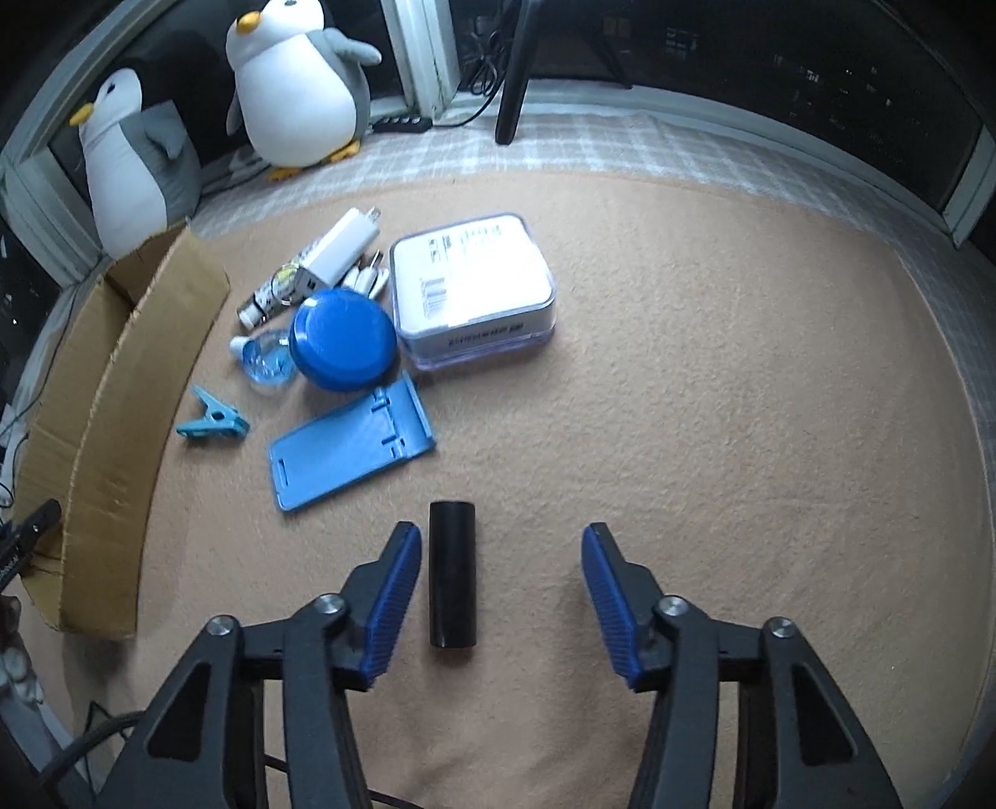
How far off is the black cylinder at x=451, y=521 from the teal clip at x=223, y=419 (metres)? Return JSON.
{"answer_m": 0.138}
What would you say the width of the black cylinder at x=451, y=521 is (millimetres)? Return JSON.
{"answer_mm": 16}
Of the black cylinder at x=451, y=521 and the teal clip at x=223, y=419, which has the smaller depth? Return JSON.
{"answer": "black cylinder"}
